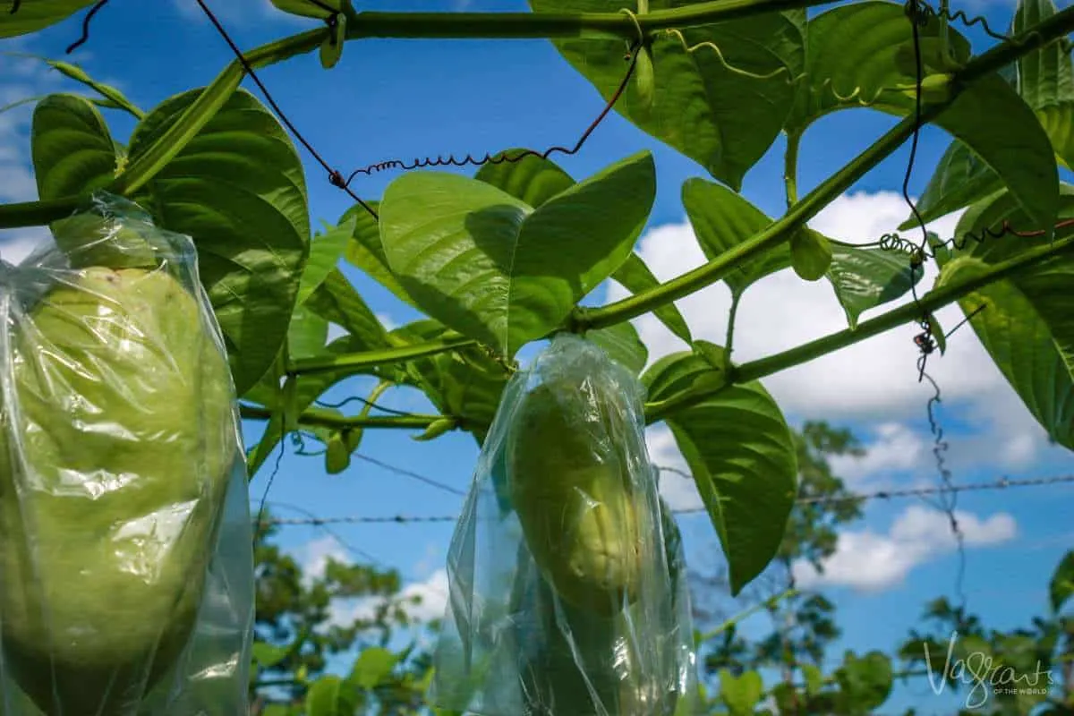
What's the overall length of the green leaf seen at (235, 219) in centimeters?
15.5 cm

